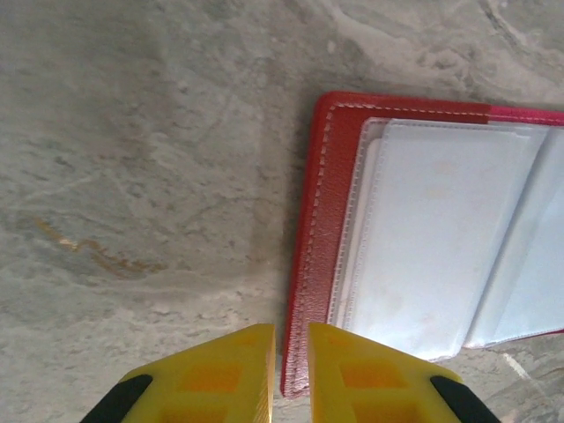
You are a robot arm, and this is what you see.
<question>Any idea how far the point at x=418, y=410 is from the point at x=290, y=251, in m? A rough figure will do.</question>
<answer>0.06</answer>
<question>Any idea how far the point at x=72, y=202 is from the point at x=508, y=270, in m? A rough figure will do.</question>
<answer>0.15</answer>
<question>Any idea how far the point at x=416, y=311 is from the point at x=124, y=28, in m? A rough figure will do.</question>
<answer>0.12</answer>
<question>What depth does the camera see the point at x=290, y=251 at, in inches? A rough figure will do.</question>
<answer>4</answer>
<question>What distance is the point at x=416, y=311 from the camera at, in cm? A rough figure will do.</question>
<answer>13</answer>
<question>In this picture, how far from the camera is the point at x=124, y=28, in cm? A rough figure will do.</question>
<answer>7</answer>
